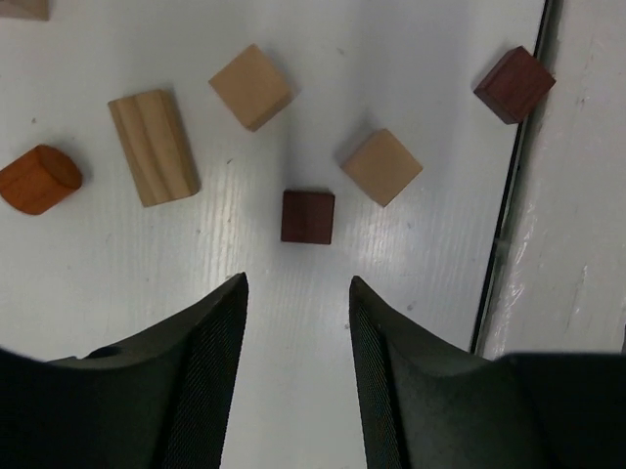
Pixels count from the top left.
<question>Between the tan cube at <250, 87> and the small reddish-brown cube at <512, 90>, which sits closer to the robot's fingertips?</question>
<answer>the tan cube</answer>
<question>To bring the small reddish-brown cube at <512, 90> to the orange cylinder, should the robot move it toward the left or the right side of the image?</question>
<answer>left</answer>
<question>With respect to the picture, does the small reddish-brown cube at <512, 90> head down or up to reach the orange cylinder?</question>
<answer>down</answer>
